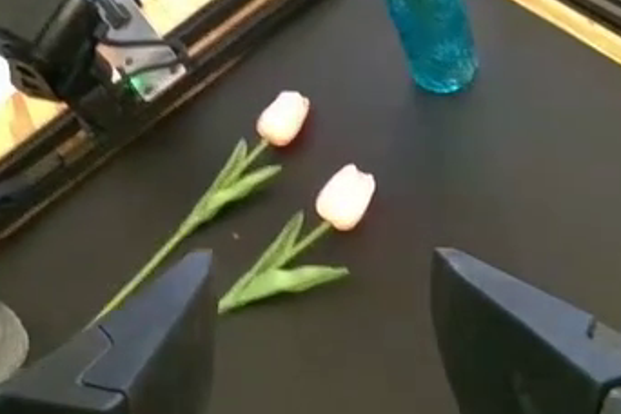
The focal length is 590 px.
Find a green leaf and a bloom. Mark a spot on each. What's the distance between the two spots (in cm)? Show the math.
Green leaf: pixel (296, 280), depth ≈ 41.9 cm
Bloom: pixel (345, 197), depth ≈ 42.9 cm
Offset across the image ≈ 6.9 cm
Depth offset = 42.9 - 41.9 = 1.0 cm
Straight-line distance = sqrt(offset across the image^2 + depth offset^2) = sqrt(6.9^2 + 1.0^2) = 7.0 cm
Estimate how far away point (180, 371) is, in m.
0.077
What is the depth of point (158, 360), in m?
0.066
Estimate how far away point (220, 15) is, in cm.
60.1
